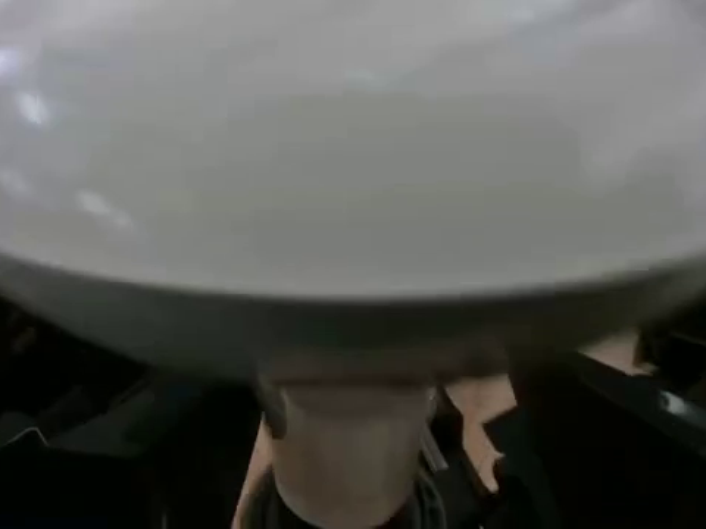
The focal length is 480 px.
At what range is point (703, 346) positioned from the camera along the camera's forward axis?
7.00 inches

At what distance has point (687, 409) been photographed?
0.234 feet

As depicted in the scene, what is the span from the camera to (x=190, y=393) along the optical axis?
7.4 centimetres

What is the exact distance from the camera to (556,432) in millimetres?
88

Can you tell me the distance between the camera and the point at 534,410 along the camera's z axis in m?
0.095

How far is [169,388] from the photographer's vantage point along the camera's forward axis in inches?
2.84

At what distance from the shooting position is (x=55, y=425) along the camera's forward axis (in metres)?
0.365

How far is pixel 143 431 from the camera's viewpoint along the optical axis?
60 millimetres

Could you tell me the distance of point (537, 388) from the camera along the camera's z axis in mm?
96
